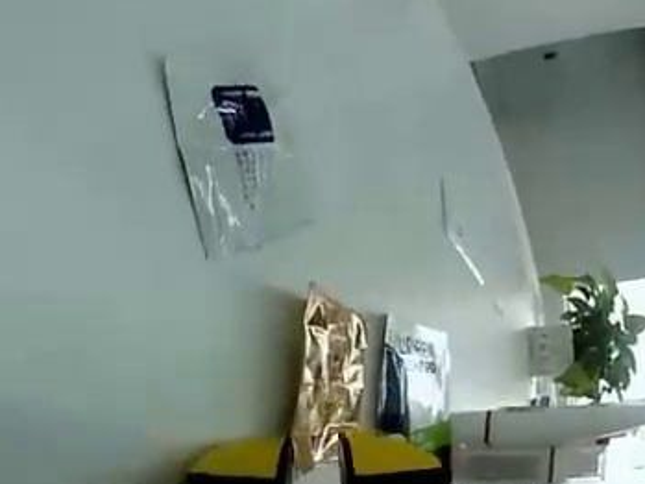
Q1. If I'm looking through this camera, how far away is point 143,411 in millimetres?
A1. 85 mm

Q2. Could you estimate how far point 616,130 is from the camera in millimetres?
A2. 2183 mm

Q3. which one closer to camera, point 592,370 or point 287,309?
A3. point 287,309

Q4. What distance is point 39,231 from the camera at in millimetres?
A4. 71 mm

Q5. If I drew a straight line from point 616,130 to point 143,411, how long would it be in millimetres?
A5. 3165 mm

